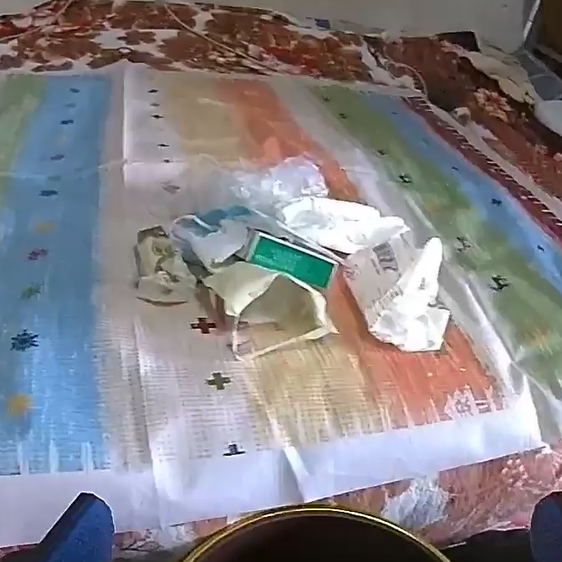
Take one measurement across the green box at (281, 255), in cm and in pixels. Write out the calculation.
Physical span ≈ 7.5 cm
Endpoints: (246, 241), (332, 277)
Apparent span = √((332 - 246)² + (277 - 241)²) = 93 px
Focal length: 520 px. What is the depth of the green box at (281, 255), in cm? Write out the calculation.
Distance from the camera = focal length × physical span / apparent span = 520 × 7.5 / 93 = 41.9 cm
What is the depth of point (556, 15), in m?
1.146
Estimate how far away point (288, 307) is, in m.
0.405
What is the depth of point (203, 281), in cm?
39.8
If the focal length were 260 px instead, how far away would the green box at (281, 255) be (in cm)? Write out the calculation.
Distance from the camera = focal length × physical span / apparent span = 260 × 7.5 / 93 = 21.0 cm
